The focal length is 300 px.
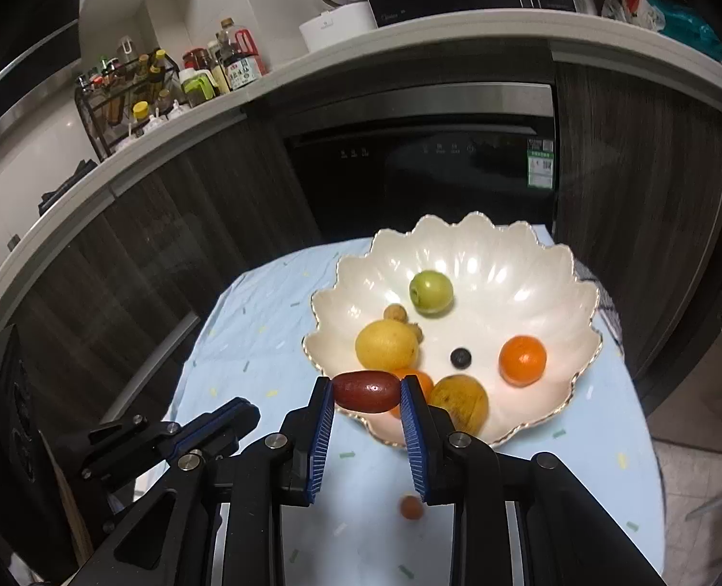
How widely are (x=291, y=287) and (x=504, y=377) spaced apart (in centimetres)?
32.8

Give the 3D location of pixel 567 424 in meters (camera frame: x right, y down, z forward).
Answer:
(0.181, 0.112, 0.192)

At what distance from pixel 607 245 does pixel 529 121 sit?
0.25 meters

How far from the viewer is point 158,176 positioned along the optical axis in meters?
0.46

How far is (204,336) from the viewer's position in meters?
0.41

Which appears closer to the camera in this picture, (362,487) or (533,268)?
(362,487)

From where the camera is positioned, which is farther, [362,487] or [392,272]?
[392,272]

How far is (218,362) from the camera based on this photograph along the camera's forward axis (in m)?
0.37

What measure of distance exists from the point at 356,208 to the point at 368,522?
0.62 metres

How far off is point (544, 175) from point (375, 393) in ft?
1.48

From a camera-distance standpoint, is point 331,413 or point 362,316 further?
point 362,316

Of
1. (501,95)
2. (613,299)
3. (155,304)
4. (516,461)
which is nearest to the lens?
(516,461)

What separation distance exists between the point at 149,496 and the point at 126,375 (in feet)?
2.07

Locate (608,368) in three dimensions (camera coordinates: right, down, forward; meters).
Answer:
(0.241, 0.071, 0.206)

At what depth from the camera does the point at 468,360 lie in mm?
262

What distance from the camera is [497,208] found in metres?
0.47

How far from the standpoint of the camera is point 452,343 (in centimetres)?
29.2

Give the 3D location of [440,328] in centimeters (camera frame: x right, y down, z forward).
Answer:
(8.6, 3.8, 31.0)

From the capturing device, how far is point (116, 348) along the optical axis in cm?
44.6

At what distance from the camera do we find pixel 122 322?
0.45m

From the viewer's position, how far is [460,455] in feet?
0.22

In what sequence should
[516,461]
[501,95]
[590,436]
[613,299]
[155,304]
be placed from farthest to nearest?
1. [155,304]
2. [613,299]
3. [501,95]
4. [590,436]
5. [516,461]

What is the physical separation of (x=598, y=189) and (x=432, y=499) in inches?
19.36
